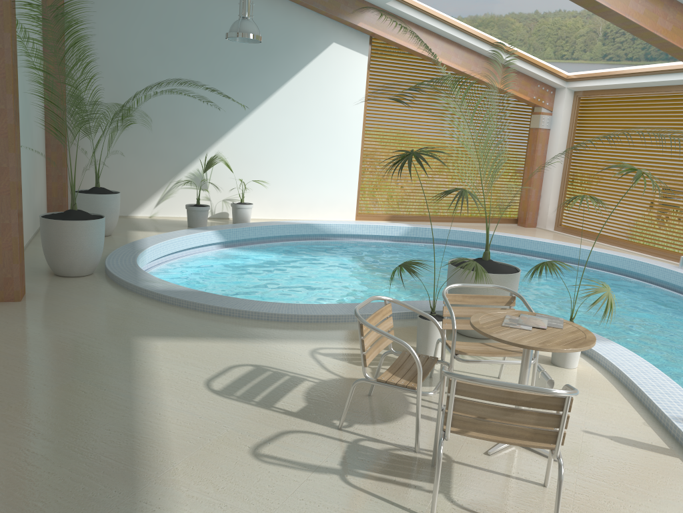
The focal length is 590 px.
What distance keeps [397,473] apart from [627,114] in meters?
10.8

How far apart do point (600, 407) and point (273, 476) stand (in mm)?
2437

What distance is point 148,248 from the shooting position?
7.86m

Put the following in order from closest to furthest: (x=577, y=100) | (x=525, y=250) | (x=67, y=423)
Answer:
(x=67, y=423) → (x=525, y=250) → (x=577, y=100)

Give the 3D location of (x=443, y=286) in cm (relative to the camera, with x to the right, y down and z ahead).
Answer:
(144, 43, 836)

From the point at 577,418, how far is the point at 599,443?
332 millimetres

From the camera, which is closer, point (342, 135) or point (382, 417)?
point (382, 417)

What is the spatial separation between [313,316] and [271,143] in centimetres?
648

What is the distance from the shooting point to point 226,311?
553cm

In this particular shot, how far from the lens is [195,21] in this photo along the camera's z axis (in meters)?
10.4

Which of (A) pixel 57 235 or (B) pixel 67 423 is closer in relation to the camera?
(B) pixel 67 423

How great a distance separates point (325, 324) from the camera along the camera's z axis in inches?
217

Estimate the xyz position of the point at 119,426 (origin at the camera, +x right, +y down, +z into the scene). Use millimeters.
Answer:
(-1280, 976, 3402)

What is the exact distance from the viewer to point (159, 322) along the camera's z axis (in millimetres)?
5220

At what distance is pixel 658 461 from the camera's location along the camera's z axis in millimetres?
3468

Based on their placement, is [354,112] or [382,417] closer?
[382,417]

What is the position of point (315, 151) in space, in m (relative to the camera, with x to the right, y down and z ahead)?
(-0.50, -2.05, 11.63)

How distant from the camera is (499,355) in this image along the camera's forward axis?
13.1 feet

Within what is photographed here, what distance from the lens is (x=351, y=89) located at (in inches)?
457

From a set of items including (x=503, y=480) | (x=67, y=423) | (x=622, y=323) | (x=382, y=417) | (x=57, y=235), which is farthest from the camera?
(x=622, y=323)

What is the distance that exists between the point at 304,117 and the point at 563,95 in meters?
5.62

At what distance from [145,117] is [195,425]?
819 centimetres

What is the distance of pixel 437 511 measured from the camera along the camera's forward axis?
284 cm
